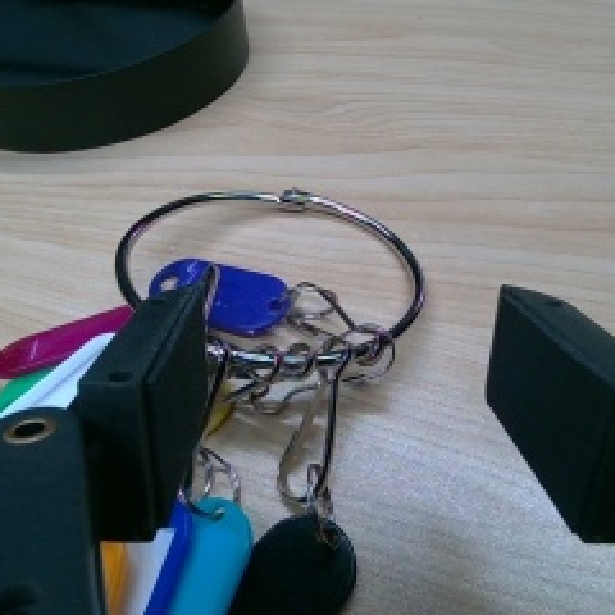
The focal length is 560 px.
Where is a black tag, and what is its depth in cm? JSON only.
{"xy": [298, 580], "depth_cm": 11.3}
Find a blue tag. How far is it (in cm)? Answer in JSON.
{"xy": [249, 306], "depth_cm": 15.9}
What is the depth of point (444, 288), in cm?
16.8
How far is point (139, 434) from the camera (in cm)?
7.0
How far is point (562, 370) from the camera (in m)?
0.08
